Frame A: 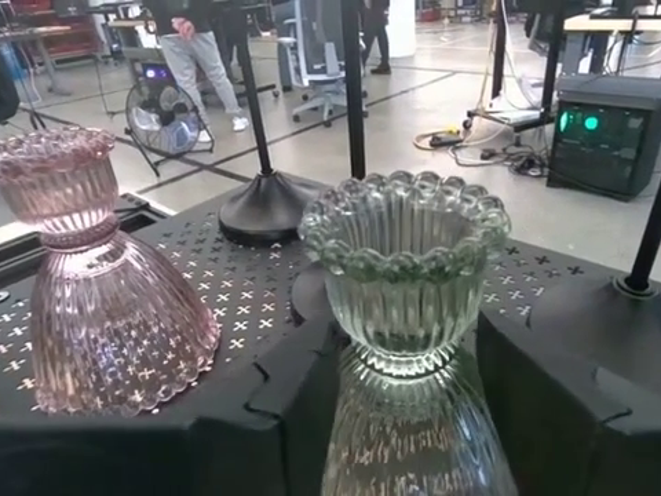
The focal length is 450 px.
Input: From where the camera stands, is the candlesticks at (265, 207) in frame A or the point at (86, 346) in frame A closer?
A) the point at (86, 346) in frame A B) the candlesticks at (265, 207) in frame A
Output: A
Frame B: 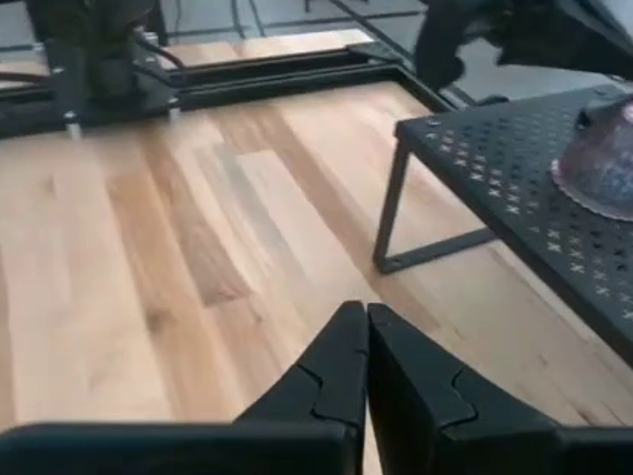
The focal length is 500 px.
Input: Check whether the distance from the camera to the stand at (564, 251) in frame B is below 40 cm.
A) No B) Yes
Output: B
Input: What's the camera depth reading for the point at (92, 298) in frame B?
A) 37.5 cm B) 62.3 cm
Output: A
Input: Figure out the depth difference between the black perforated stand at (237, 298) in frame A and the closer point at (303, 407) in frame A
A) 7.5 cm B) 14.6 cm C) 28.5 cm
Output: B
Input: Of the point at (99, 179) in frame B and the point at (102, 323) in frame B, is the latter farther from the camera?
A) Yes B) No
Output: B
